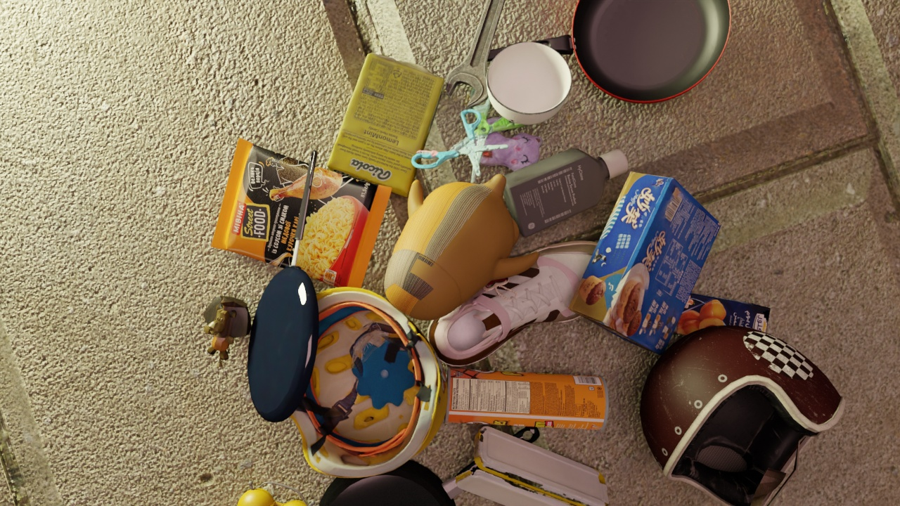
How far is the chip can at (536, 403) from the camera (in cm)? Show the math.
Edge pixels: (447, 395), (607, 403)
Actual size parallel to the image plane: about 22.1 cm
Size in the image = sqrt((607 - 447)^2 + (403 - 395)^2) = 160 px
Focal length: about 650 px
Depth = focal length * actual size / size in the image = 650 * 22.1 / 160 = 89.8 cm
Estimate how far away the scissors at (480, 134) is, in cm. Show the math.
Edge pixels: (471, 173), (522, 125)
Actual size parallel to the image plane: about 9.8 cm
Size in the image = sqrt((522 - 471)^2 + (173 - 125)^2) = 70 px
Depth = focal length * actual size / size in the image = 650 * 9.8 / 70 = 91.0 cm
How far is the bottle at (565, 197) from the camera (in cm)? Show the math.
Edge pixels: (508, 208), (626, 157)
Actual size parallel to the image plane: about 18.1 cm
Size in the image = sqrt((626 - 508)^2 + (208 - 157)^2) = 129 px
Depth = focal length * actual size / size in the image = 650 * 18.1 / 129 = 91.2 cm
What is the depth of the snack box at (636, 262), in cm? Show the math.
Edge pixels: (679, 183), (613, 332)
Actual size parallel to the image plane: about 22.0 cm
Size in the image = sqrt((679 - 613)^2 + (332 - 183)^2) = 163 px
Depth = focal length * actual size / size in the image = 650 * 22.0 / 163 = 87.7 cm
